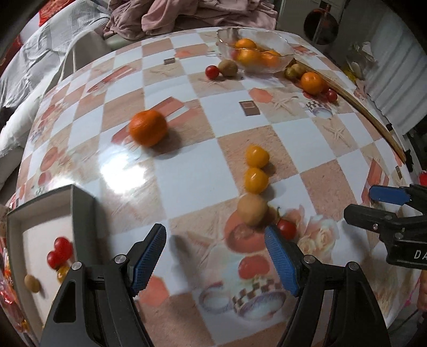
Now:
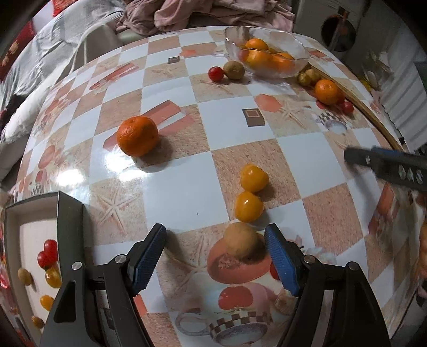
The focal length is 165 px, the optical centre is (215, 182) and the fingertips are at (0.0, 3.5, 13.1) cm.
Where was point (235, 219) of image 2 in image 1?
[245, 192]
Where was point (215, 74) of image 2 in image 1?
[212, 72]
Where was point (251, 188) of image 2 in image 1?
[256, 164]
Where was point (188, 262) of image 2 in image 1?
[206, 236]
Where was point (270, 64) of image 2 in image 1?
[260, 61]
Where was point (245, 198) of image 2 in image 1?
[253, 172]
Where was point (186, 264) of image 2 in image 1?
[205, 239]
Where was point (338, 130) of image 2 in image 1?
[324, 116]
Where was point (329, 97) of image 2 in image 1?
[315, 88]
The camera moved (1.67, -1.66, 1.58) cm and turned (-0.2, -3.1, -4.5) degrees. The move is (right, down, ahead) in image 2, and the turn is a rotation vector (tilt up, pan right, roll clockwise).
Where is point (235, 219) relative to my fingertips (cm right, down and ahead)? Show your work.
Same point in image 1: (245, 192)
Lens distortion: small
With the camera's turn undone = (245, 192) rotated by (0.2, 3.1, 4.5) degrees = (253, 194)
Shift in y = 194 - 219 = -25 px
Pixels from centre = 194 - 182 = 12 px
Depth = (focal length × move down - pixels from centre × move ahead) / shift = (165 × (-1.66) - 12 × 1.58) / (-25) = (-273.9 - 18.96) / (-25) = -292.86 / (-25) = 11.7 cm
Right of the camera = (x - centre x) × depth / focal length = (235 - 215) × 11.7 / 165 = 1.4 cm
Down from the camera = (y - centre y) × depth / focal length = (219 - 182) × 11.7 / 165 = 2.6 cm
From the fingertips = (right, down, depth) - fingertips = (1.4, 2.6, 11.7) - (0.0, 3.5, 13.1) = (1.4, -0.9, -1.4) cm
Would the fingertips close on that exact spot? maybe
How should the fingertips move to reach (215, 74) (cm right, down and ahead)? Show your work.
Same point in image 1: (212, 72)
Lens distortion: noticeable, but triangulation still works here
With the camera's turn undone = (212, 72) rotated by (0.2, 3.1, 4.5) degrees = (230, 71)
Shift in x = 230 - 215 = 15 px
Pixels from centre = 230 - 215 = 15 px
Depth = (focal length × move right - pixels from centre × move ahead) / shift = (165 × 1.67 - 15 × 1.58) / 15 = (275.55 - 23.7) / 15 = 251.85 / 15 = 16.8 cm
Right of the camera ≈ 0.1 cm
Down from the camera ≈ -12.9 cm
From the fingertips = (right, down, depth) - fingertips = (0.1, -12.9, 16.8) - (0.0, 3.5, 13.1) = (0.1, -16.4, 3.7) cm
Would the fingertips close on that exact spot? no
